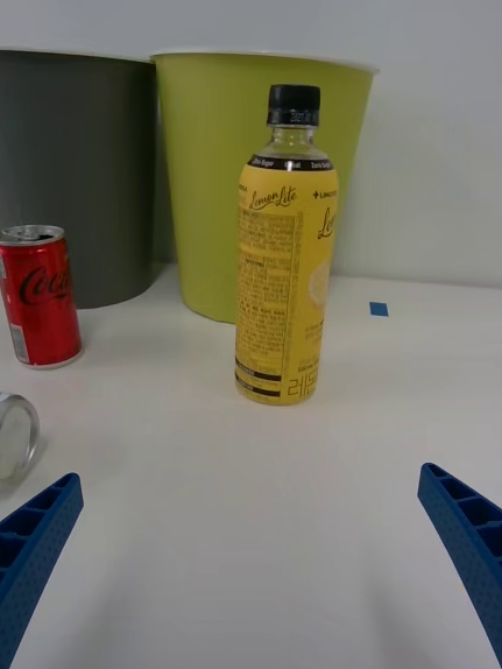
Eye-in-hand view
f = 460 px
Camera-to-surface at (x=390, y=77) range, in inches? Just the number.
19.5
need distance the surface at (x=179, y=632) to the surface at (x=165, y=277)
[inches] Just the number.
17.2
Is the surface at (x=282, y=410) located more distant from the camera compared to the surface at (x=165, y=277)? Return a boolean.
false
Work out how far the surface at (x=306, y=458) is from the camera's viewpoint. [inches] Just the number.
11.3
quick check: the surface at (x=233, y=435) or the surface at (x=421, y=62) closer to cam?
surface at (x=233, y=435)
